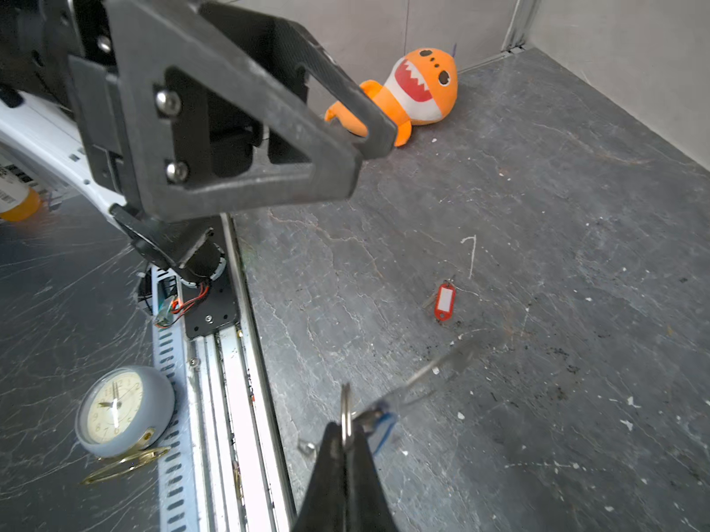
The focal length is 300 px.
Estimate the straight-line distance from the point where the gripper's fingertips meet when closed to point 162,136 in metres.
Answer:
0.109

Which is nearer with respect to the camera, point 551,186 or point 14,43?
point 14,43

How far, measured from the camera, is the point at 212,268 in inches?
16.23

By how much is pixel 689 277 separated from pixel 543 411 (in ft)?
0.868

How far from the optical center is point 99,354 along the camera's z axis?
15.29 inches

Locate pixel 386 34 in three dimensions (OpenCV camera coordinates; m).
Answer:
(0.063, -0.438, 0.606)

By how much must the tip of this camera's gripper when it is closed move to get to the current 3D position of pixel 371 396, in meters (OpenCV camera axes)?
(0.022, 0.091, 0.253)

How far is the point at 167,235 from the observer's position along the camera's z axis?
316 mm

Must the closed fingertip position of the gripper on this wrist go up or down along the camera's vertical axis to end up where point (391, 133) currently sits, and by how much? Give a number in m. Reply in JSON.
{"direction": "up", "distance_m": 0.110}

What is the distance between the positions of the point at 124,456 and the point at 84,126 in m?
0.341

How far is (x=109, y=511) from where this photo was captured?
306 millimetres

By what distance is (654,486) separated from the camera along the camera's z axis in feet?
0.971

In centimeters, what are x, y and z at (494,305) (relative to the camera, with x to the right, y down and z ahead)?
(17.9, 4.8, 39.0)

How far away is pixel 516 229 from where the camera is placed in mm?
443

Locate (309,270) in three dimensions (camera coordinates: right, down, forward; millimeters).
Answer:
(-68, 7, 433)

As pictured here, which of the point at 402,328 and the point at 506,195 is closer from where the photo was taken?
the point at 402,328

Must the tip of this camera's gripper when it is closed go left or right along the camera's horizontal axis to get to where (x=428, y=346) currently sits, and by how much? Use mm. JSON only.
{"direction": "right", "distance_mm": 94}

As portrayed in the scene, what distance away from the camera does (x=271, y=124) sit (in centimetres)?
9.3

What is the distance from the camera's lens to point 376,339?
37.8cm

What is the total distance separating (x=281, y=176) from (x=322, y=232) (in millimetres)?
360

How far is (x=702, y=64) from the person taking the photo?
1.512 feet

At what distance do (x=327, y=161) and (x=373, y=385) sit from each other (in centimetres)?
30.5

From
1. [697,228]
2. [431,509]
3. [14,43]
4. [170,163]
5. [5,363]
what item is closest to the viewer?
[170,163]

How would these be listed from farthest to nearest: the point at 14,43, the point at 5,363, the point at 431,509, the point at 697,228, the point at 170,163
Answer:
the point at 697,228 > the point at 5,363 > the point at 431,509 > the point at 14,43 > the point at 170,163

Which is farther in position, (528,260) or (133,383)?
(528,260)

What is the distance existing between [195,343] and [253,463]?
162mm

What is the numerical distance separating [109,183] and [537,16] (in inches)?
34.83
